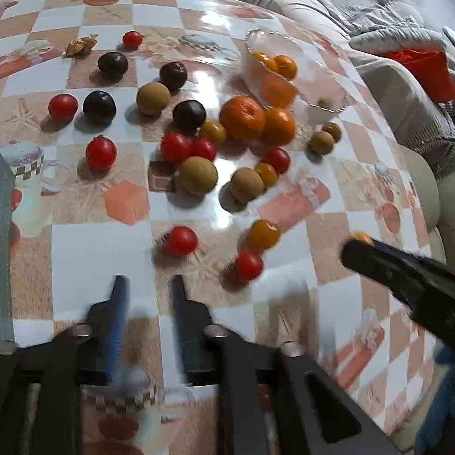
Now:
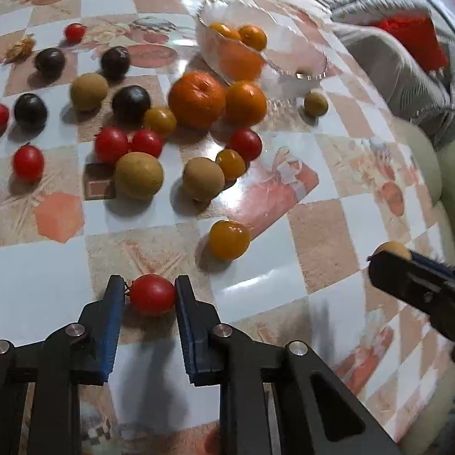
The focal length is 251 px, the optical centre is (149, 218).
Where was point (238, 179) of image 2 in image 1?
[269, 187]
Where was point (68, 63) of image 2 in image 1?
[129, 68]
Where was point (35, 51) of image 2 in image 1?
[94, 51]
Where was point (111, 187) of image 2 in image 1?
[171, 183]
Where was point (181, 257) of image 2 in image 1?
[225, 245]
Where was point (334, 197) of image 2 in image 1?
[341, 211]
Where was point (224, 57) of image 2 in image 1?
[265, 85]
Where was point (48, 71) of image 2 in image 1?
[113, 73]
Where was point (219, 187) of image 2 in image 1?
[259, 192]
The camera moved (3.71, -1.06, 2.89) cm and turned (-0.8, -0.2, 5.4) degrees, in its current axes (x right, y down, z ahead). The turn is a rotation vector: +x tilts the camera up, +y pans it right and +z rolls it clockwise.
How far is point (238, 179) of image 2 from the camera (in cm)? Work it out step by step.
Same point in image 1: (269, 187)
Lens distortion: too large to triangulate
Depth: about 15.8 cm
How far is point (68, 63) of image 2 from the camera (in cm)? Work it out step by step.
Same point in image 1: (129, 68)
Lens distortion: too large to triangulate
Depth: about 18.1 cm
